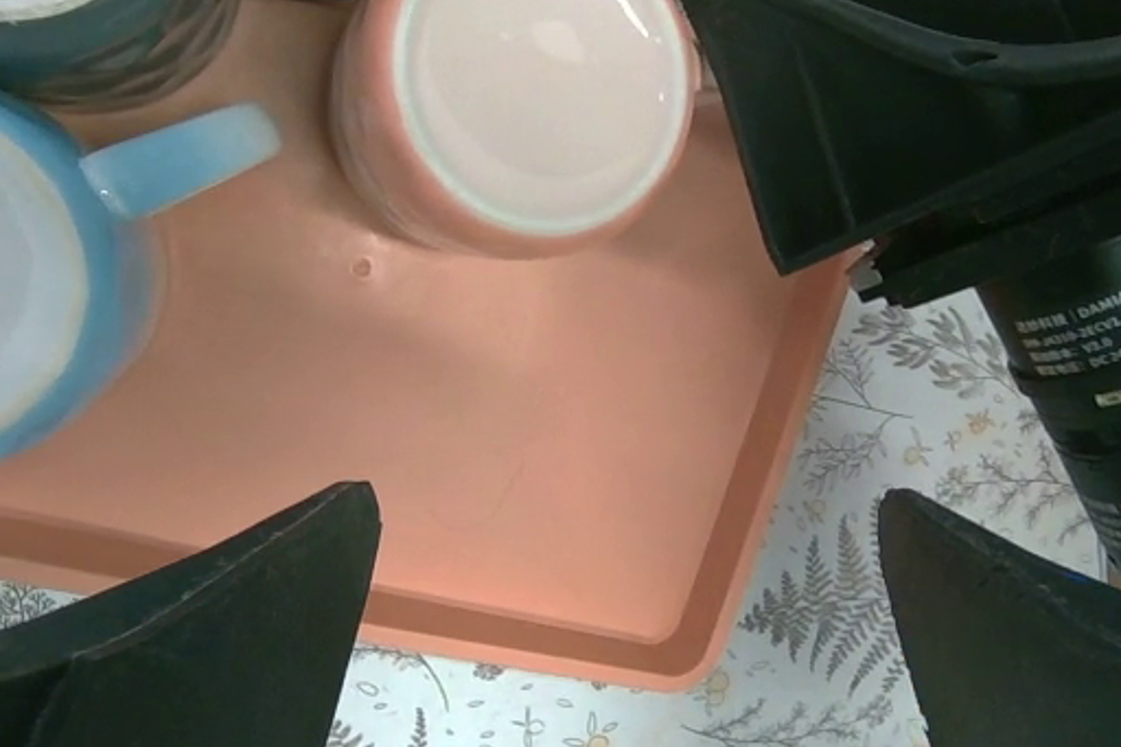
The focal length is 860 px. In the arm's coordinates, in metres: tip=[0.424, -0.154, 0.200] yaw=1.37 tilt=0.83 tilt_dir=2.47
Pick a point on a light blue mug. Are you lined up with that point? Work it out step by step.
Light blue mug: at (18, 266)
Going straight down, the gripper lands at: (420, 388)
Error right in the image ≈ -0.096 m
Error up in the image ≈ 0.041 m
Image right, in the arm's axes = (cos(yaw), sin(yaw)) = (cos(1.37), sin(1.37)) = (0.199, 0.980)
Image up, in the arm's axes = (-sin(yaw), cos(yaw)) = (-0.980, 0.199)
Move = error right × image right + error up × image up = -0.096 × (0.199, 0.980) + 0.041 × (-0.980, 0.199) = (-0.059, -0.086) m
New position = tip + move = (0.424, -0.154) + (-0.059, -0.086) = (0.365, -0.240) m
Distance to move = √((-0.059)² + (-0.086)²) = 0.104 m
Lined up (within 0.02 m)? 0.104 ≥ 0.02, so no
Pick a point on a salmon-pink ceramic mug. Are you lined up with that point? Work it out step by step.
Salmon-pink ceramic mug: at (537, 69)
Going straight down, the gripper lands at: (420, 388)
Error right in the image ≈ 0.008 m
Error up in the image ≈ 0.085 m
Image right, in the arm's axes = (cos(yaw), sin(yaw)) = (cos(1.37), sin(1.37)) = (0.199, 0.980)
Image up, in the arm's axes = (-sin(yaw), cos(yaw)) = (-0.980, 0.199)
Move = error right × image right + error up × image up = 0.008 × (0.199, 0.980) + 0.085 × (-0.980, 0.199) = (-0.082, 0.025) m
New position = tip + move = (0.424, -0.154) + (-0.082, 0.025) = (0.342, -0.129) m
Distance to move = √((-0.082)² + 0.025²) = 0.086 m
Lined up (within 0.02 m)? 0.086 ≥ 0.02, so no
